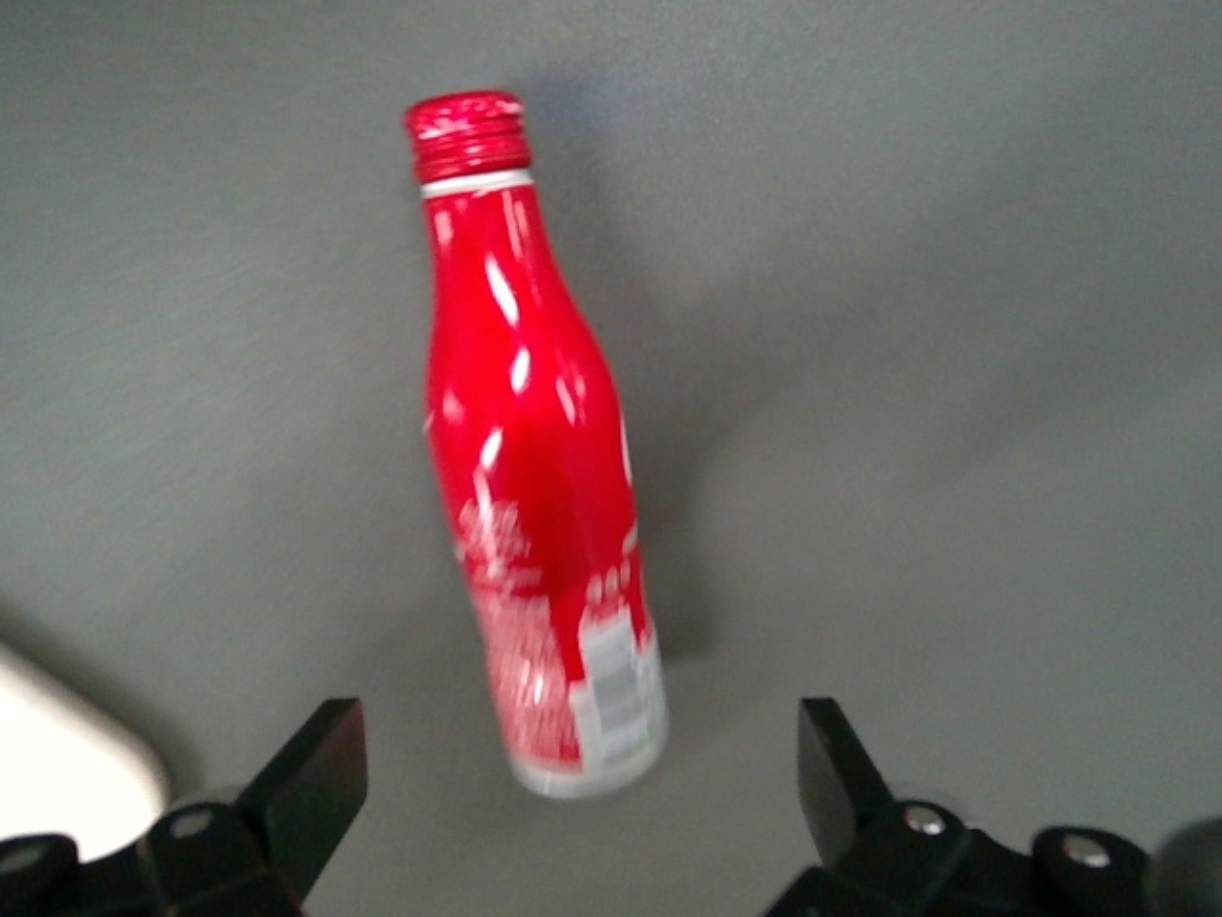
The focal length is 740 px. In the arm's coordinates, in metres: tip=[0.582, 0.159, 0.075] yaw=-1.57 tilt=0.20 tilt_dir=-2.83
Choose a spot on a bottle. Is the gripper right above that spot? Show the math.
Bottle: pixel (524, 421)
Where the gripper would land: (573, 637)
Offset right in the picture: about -0.009 m
Offset up in the picture: about 0.056 m
Picture right, in the arm's axes = (cos(yaw), sin(yaw)) = (cos(-1.57), sin(-1.57)) = (0.001, -1.000)
Picture up, in the arm's axes = (-sin(yaw), cos(yaw)) = (1.000, 0.001)
Move = offset right * picture right + offset up * picture up = -0.009 * (0.001, -1.000) + 0.056 * (1.000, 0.001) = (0.056, 0.009) m
Target = tip + move = (0.582, 0.159) + (0.056, 0.009) = (0.638, 0.168) m
Length of the move = sqrt(0.056^2 + 0.009^2) = 0.057 m
Lined up (within 0.02 m)? 0.057 >= 0.02, so no
